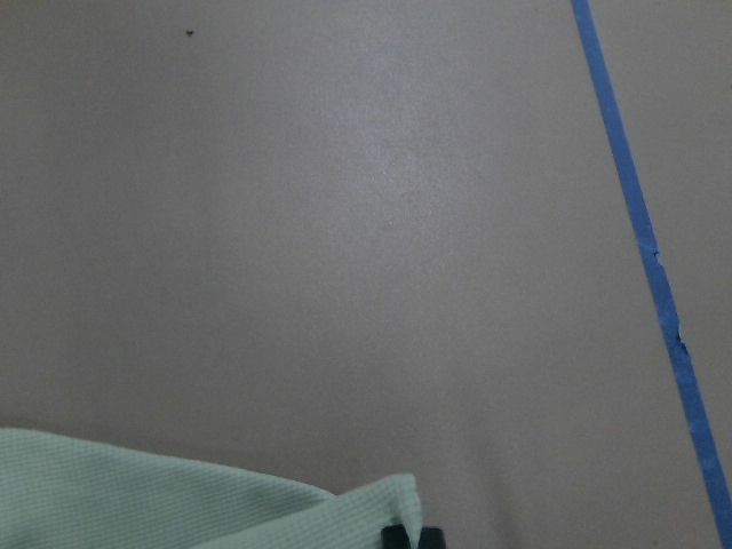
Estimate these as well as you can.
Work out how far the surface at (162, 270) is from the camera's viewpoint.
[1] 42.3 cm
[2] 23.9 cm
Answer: 2
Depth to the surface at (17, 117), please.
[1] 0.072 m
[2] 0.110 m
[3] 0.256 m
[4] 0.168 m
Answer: 3
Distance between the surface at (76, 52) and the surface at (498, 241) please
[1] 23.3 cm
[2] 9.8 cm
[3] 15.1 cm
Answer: 1
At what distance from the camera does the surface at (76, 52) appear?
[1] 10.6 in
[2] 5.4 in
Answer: 1
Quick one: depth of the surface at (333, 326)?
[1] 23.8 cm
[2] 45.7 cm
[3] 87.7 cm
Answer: 1
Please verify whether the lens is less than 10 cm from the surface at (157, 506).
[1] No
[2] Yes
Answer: 1
